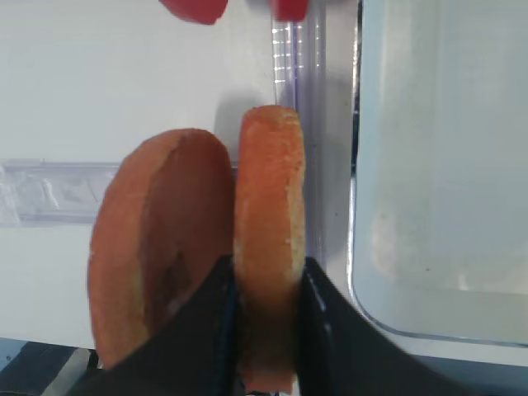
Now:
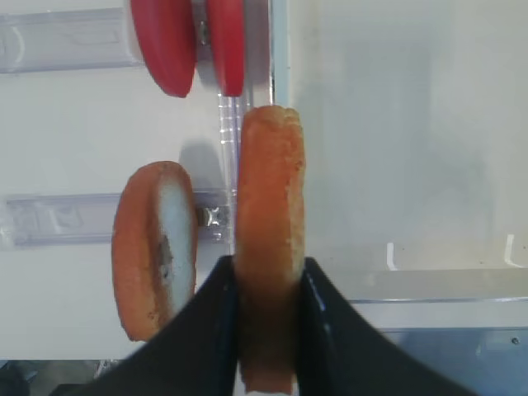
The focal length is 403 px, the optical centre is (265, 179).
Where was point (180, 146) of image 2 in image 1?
[217, 101]
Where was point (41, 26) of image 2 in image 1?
out of view
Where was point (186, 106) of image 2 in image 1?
[228, 40]
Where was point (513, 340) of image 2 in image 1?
out of view
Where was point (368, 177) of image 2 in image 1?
[504, 156]
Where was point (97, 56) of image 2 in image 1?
out of view
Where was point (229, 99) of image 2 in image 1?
[289, 29]
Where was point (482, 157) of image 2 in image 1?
out of view
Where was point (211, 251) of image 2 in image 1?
hidden
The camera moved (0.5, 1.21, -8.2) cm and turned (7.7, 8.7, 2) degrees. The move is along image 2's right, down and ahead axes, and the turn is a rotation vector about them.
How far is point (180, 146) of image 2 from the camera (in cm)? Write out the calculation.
Same point in image 1: (217, 101)
Lens distortion: small
Without the rotation = (217, 101) rotated by (-7.7, -8.7, -2) degrees = (153, 157)
Parallax in x = 153 - 180 = -27 px
Pixels from centre = 153 - 265 = -112 px
Depth = (focal length * move right - pixels from centre * move ahead) / parallax = (403 * 0.5 - (-112) * (-8.2)) / (-27) = (201.5 - 918.4) / (-27) = -716.9 / (-27) = 26.6 cm
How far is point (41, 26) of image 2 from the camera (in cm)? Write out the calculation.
Same point in image 1: out of view, so can't triangulate
Estimated depth: about 25.1 cm
